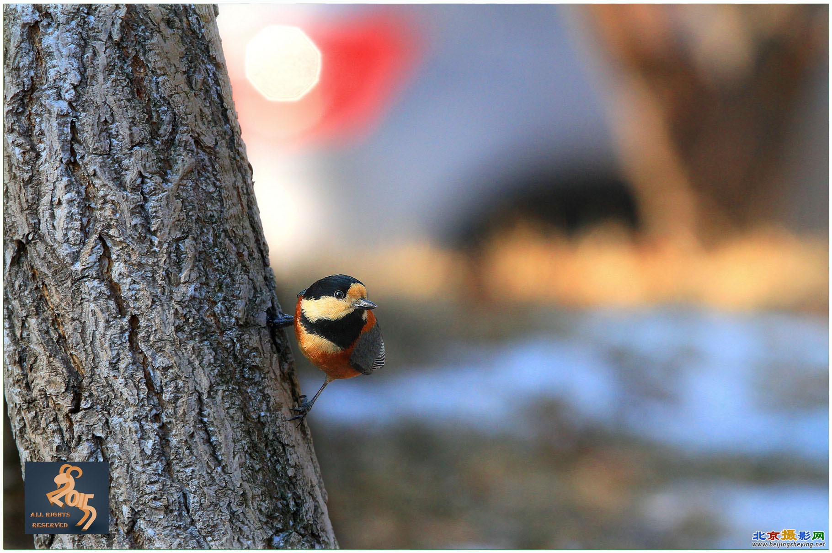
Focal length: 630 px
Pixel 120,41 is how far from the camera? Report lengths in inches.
Approximately 10.1 inches.
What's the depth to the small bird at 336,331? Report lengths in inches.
Approximately 11.0 inches.
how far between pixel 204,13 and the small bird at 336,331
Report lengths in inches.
Approximately 6.0 inches.
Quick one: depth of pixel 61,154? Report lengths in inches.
Approximately 10.0 inches.
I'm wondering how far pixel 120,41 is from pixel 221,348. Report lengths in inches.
Approximately 5.3 inches.
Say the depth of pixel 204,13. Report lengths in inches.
Approximately 10.8 inches.
